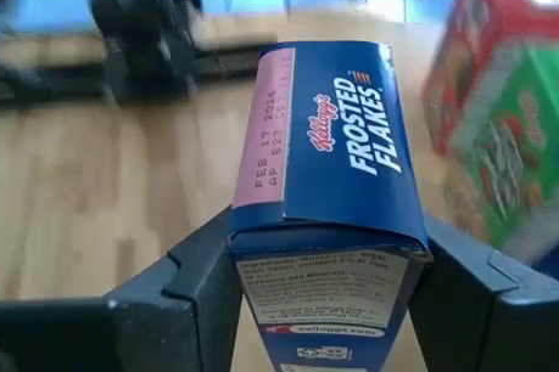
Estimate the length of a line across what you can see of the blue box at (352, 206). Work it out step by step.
True size: about 3.8 cm
Edges: (233, 206), (420, 206)
Apparent size = 420 - 233 = 187 px
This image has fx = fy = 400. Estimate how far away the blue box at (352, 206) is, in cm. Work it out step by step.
Depth = focal length * true size / apparent size = 400 * 3.8 / 187 = 8.1 cm
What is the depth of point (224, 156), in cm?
48.5
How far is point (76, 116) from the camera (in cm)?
51.8
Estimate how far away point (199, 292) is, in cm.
6.2
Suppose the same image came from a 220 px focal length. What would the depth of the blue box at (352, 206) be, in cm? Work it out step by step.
Depth = focal length * true size / apparent size = 220 * 3.8 / 187 = 4.5 cm
